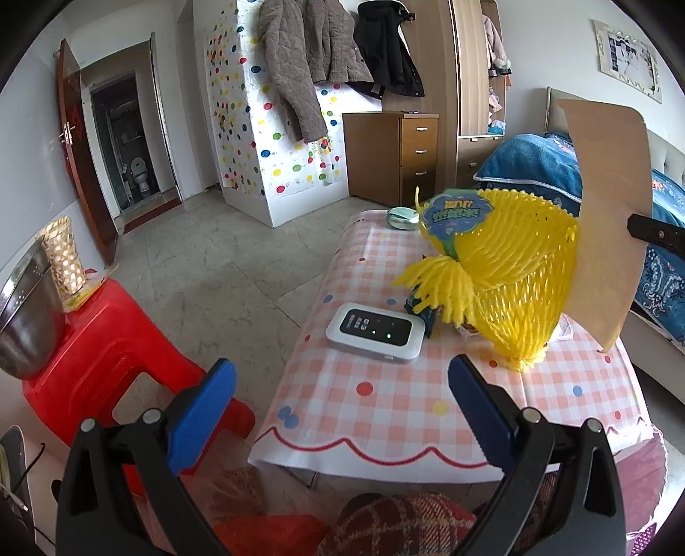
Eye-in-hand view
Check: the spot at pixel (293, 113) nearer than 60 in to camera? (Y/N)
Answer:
Y
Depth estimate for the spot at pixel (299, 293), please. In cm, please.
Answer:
Its depth is about 102.2 cm.
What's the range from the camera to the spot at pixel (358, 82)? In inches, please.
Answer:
It's roughly 50.4 in from the lens.
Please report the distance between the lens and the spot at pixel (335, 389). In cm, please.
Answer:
23.0 cm.
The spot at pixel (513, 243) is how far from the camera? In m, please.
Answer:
It's 0.167 m away.
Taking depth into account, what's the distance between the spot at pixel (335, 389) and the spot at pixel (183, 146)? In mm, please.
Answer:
Roughly 2993 mm.
